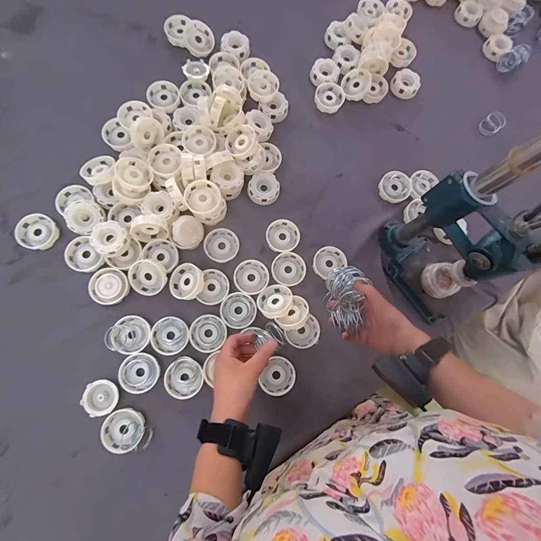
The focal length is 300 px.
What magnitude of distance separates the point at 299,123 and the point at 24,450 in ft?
2.75

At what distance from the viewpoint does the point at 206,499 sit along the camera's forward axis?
0.30m

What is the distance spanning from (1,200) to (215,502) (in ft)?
2.21

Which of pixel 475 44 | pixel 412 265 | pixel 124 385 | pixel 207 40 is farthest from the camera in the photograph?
pixel 475 44

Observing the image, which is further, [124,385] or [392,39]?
[392,39]

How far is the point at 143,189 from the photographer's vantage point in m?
0.58

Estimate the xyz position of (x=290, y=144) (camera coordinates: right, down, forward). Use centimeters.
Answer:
(4.4, -27.4, 65.2)

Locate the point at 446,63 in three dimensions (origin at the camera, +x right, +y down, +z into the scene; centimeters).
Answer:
(43.3, -51.0, 73.4)

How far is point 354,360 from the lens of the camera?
55.3 cm

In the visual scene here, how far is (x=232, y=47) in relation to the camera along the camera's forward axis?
678 millimetres

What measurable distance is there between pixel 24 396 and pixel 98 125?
23.12 inches

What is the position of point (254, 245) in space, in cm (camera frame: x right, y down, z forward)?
(-3.1, -5.0, 60.0)

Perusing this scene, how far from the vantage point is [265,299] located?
576mm

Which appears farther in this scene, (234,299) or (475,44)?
(475,44)

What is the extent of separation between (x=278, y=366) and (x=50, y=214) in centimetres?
53.7

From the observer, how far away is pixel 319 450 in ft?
1.40

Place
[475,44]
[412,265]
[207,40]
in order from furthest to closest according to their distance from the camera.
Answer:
[475,44], [207,40], [412,265]

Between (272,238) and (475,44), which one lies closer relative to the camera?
(272,238)

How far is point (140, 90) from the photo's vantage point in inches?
27.45

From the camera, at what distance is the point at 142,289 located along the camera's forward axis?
0.57 m

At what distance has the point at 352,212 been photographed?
0.63m

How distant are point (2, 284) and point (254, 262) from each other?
50.5 cm

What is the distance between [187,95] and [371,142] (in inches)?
16.85
